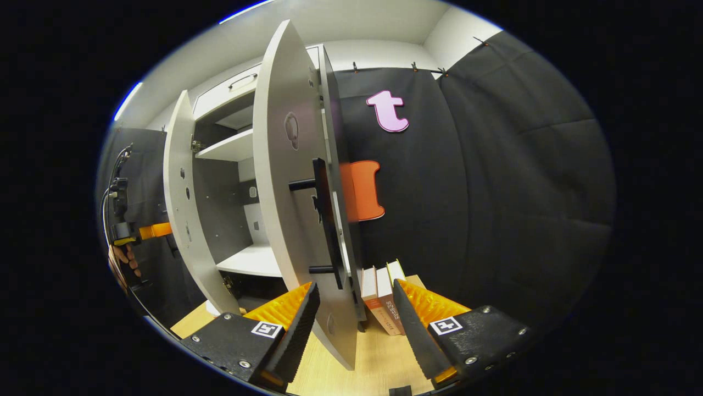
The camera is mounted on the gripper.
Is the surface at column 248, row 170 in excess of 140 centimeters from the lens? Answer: no
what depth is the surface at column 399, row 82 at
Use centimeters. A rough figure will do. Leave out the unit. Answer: 79
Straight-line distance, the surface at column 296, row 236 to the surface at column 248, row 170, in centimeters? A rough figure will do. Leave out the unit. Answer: 71
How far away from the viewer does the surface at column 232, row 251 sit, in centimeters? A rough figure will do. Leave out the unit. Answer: 59
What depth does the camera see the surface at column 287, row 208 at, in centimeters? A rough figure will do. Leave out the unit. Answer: 15
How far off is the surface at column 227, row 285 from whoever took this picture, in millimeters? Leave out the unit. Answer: 474
